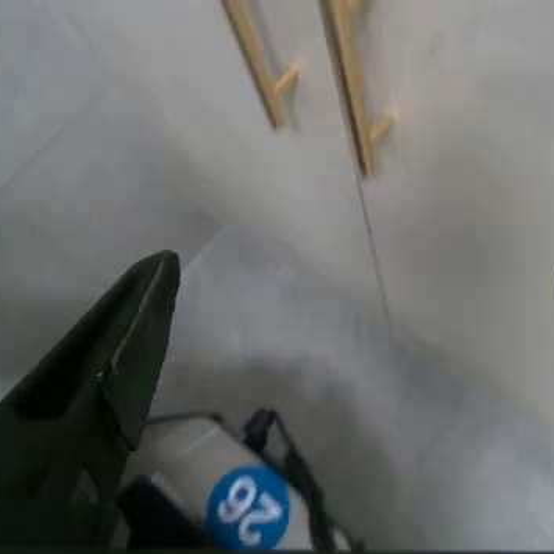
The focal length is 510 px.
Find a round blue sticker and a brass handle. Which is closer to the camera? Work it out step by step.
Round blue sticker: pixel (250, 498), depth ≈ 58.5 cm
Brass handle: pixel (270, 86), depth ≈ 34.5 cm
Comparison: 34.5 < 58.5
Closer to the camera: brass handle
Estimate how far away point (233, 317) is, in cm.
94.6
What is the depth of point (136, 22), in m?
0.439
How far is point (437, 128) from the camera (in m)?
0.280
